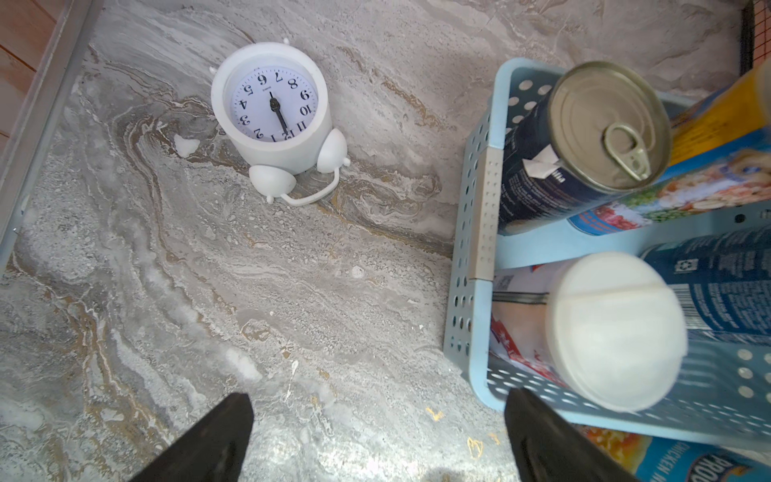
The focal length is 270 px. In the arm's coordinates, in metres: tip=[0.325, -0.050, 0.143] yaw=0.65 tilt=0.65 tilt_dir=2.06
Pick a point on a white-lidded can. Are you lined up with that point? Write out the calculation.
White-lidded can: at (587, 323)
Going straight down, the gripper lands at: (360, 339)
Gap right in the image ≈ 0.093 m
Gap up in the image ≈ 0.022 m
Image right, in the arm's axes = (cos(yaw), sin(yaw)) = (cos(0.65), sin(0.65)) = (0.796, 0.605)
Image up, in the arm's axes = (-sin(yaw), cos(yaw)) = (-0.605, 0.796)
Move = gap right * image right + gap up * image up = 0.093 * (0.796, 0.605) + 0.022 * (-0.605, 0.796) = (0.061, 0.074) m
Target = tip + move = (0.325, -0.050) + (0.061, 0.074) = (0.386, 0.024) m
Distance to move = sqrt(0.061^2 + 0.074^2) = 0.096 m
Lined up (within 0.02 m)? 0.096 >= 0.02, so no
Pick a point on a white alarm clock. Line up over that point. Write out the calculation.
White alarm clock: at (269, 86)
Going straight down, the gripper lands at: (360, 339)
Gap right in the image ≈ -0.076 m
Gap up in the image ≈ 0.189 m
Image right, in the arm's axes = (cos(yaw), sin(yaw)) = (cos(0.65), sin(0.65)) = (0.796, 0.605)
Image up, in the arm's axes = (-sin(yaw), cos(yaw)) = (-0.605, 0.796)
Move = gap right * image right + gap up * image up = -0.076 * (0.796, 0.605) + 0.189 * (-0.605, 0.796) = (-0.175, 0.104) m
Target = tip + move = (0.325, -0.050) + (-0.175, 0.104) = (0.150, 0.054) m
Distance to move = sqrt((-0.175)^2 + 0.104^2) = 0.204 m
Lined up already (within 0.02 m)? 0.204 >= 0.02, so no
